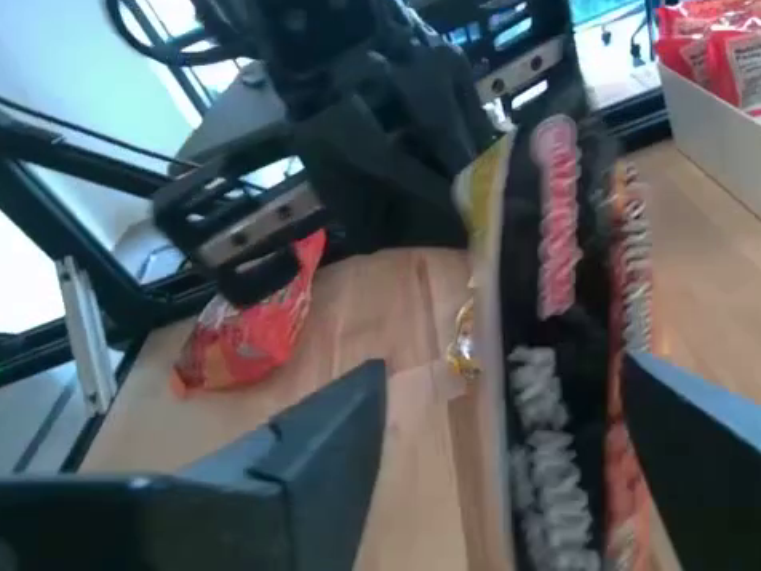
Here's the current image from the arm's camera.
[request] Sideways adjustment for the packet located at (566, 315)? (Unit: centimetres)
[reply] Right 1.6cm
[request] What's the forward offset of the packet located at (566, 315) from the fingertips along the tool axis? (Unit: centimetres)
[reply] 1.9cm
